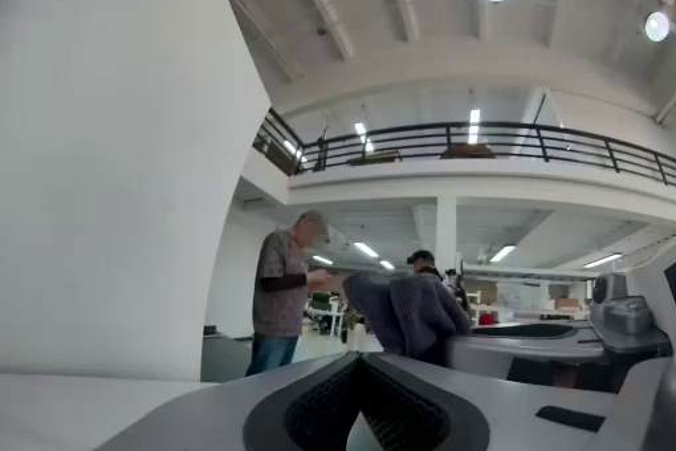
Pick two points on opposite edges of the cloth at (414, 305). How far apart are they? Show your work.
Real size ~ 5.3 cm
Edges: (376, 336), (442, 284)
Apparent size = sqrt((442 - 376)**2 + (336 - 284)**2) = 84 px
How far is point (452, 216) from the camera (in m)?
2.076
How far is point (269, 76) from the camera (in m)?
3.272
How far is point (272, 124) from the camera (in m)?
2.816
